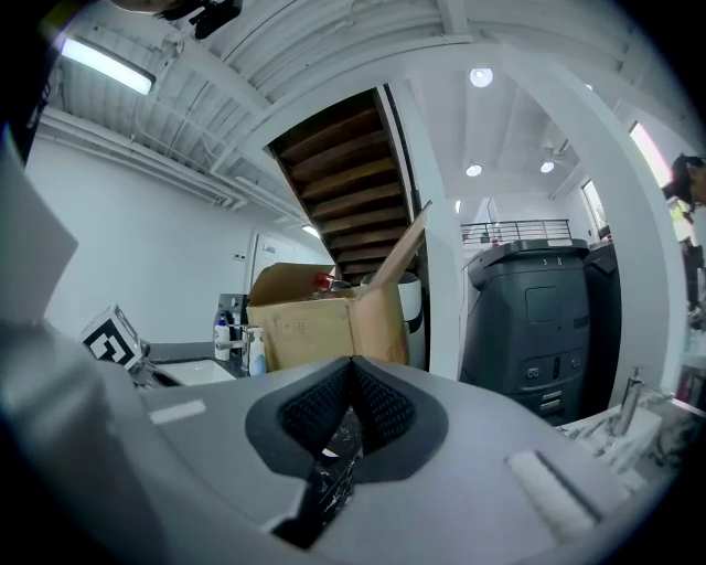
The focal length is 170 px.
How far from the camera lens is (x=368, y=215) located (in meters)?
1.949

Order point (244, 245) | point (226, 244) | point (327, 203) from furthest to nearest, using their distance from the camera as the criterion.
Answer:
point (244, 245) → point (226, 244) → point (327, 203)

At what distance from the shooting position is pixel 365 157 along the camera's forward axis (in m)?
1.452

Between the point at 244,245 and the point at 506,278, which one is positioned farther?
the point at 244,245

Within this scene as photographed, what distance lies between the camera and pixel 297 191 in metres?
1.806

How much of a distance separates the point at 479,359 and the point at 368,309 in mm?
575

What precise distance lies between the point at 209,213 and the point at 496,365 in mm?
3335

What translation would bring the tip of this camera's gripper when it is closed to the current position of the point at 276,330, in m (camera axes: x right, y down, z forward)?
(-0.247, 0.118, 0.392)

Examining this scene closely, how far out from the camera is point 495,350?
0.505 m

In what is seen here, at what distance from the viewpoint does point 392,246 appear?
7.258 ft

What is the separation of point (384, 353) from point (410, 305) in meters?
0.805

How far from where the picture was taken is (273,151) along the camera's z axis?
1.453 metres

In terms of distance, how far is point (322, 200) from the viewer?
1966 millimetres

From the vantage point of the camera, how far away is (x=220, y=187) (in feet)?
5.517

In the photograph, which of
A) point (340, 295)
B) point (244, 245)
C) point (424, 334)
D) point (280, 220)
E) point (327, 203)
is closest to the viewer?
point (340, 295)

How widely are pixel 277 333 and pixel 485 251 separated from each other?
0.852 meters

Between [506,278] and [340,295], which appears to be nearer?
[506,278]

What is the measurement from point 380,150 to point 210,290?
109.66 inches

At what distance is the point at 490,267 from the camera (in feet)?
1.842

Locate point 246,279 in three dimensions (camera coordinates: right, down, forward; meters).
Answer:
(-1.788, 0.031, 2.481)

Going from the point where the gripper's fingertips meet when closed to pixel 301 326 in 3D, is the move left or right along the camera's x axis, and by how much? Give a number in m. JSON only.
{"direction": "left", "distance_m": 0.140}

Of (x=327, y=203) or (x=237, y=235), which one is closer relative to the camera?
(x=327, y=203)

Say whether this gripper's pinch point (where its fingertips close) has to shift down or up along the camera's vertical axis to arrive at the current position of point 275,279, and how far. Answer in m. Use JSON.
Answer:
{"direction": "up", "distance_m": 0.045}

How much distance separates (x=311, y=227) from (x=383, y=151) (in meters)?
2.094

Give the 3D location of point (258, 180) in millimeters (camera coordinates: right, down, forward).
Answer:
(-1340, -1362, 1949)

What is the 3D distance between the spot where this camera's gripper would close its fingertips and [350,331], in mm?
276

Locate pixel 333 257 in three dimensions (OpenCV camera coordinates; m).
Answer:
(-0.325, -0.314, 2.560)
